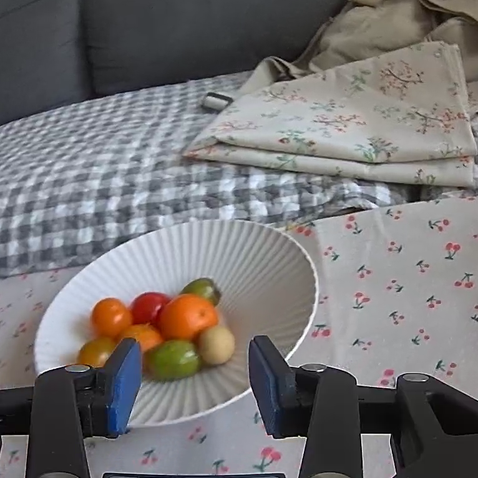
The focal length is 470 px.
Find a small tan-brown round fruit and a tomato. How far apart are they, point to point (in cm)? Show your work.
Small tan-brown round fruit: pixel (217, 344), depth ≈ 30.2 cm
Tomato: pixel (186, 316), depth ≈ 32.5 cm
Difference in the image plane ≈ 2.6 cm
Depth difference = 32.5 - 30.2 = 2.3 cm
Distance = √(difference in the image plane² + depth difference²) = √(2.6² + 2.3²) = 3.5 cm
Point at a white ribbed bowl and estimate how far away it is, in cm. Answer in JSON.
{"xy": [265, 276], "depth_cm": 35.8}
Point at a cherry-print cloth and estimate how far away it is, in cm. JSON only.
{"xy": [473, 293], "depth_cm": 29.5}
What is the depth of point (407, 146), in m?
0.42
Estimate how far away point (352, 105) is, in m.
0.53
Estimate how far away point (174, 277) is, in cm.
40.4
